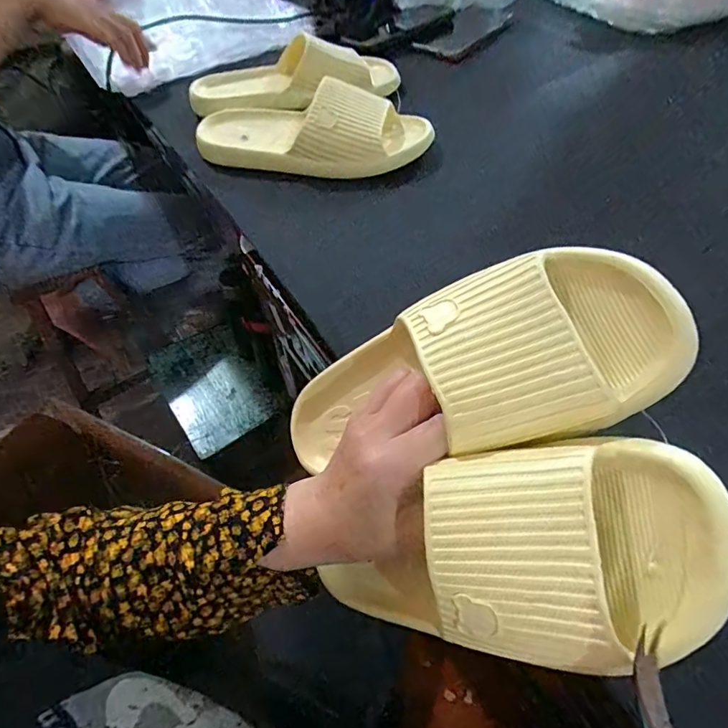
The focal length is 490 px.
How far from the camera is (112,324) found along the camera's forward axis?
3.916 ft

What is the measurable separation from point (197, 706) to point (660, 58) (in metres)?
0.838

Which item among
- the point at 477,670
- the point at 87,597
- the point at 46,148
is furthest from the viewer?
the point at 46,148

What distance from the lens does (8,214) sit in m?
0.782

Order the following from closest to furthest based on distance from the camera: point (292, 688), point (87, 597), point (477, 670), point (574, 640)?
point (574, 640) → point (87, 597) → point (292, 688) → point (477, 670)

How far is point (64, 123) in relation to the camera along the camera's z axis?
1113mm

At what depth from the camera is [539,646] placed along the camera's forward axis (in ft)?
0.718

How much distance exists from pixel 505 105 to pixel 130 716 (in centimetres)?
67.5

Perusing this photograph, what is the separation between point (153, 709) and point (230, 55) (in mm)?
773

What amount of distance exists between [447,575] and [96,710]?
17.6 centimetres

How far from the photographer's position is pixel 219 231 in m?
1.002

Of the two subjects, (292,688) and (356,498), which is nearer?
(356,498)

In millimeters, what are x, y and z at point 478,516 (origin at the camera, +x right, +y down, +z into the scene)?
(52, 70, 223)

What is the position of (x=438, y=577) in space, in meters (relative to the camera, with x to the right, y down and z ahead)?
(0.035, 0.100, 0.228)

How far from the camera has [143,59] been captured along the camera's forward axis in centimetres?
68.6

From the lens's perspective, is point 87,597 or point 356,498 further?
point 87,597

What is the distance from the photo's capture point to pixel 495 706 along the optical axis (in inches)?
19.56

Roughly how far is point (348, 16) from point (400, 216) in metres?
0.440

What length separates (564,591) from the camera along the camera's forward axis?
8.21 inches

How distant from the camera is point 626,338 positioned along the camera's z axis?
24.5 centimetres

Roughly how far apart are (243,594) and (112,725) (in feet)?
0.310

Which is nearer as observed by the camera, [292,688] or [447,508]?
[447,508]

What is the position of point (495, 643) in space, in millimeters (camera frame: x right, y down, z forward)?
(61, 130, 227)
